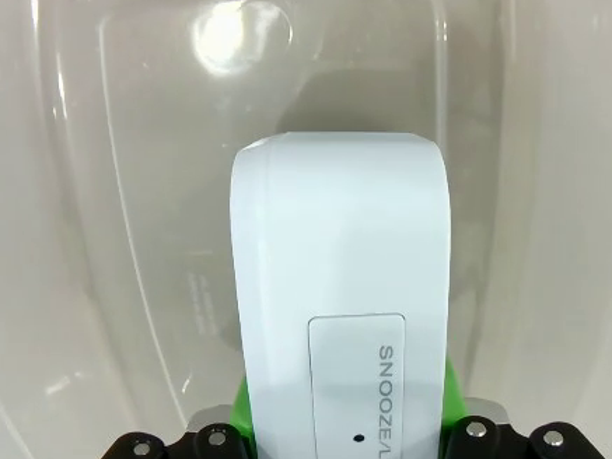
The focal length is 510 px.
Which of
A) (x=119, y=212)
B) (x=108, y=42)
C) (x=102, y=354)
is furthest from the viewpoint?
(x=102, y=354)

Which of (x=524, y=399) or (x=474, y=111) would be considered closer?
(x=474, y=111)

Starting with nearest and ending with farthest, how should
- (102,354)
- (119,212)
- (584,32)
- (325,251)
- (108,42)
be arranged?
(325,251)
(584,32)
(108,42)
(119,212)
(102,354)

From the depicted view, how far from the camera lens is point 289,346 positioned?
105mm

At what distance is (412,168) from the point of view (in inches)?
3.94

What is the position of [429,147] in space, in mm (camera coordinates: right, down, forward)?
(26, -17, 104)

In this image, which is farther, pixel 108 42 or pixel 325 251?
pixel 108 42

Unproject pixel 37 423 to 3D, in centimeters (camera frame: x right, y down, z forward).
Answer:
(-16.3, 11.5, 26.2)

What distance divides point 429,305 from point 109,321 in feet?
0.530

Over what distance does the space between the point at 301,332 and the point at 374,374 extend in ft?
0.060

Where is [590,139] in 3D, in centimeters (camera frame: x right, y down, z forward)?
(9.7, -3.1, 15.5)

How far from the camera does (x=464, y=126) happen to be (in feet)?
0.522

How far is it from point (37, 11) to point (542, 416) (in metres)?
0.276

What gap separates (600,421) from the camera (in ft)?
0.710

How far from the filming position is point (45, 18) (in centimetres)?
15.5

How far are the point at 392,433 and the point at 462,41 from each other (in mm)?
115

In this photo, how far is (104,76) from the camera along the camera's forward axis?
0.560 ft

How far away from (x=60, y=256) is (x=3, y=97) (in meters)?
0.071

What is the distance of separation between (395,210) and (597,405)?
7.48 inches

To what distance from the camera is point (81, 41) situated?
0.533 ft

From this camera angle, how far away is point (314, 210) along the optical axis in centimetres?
9.9

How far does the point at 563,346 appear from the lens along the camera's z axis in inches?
7.70

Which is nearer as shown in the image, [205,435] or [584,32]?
[205,435]
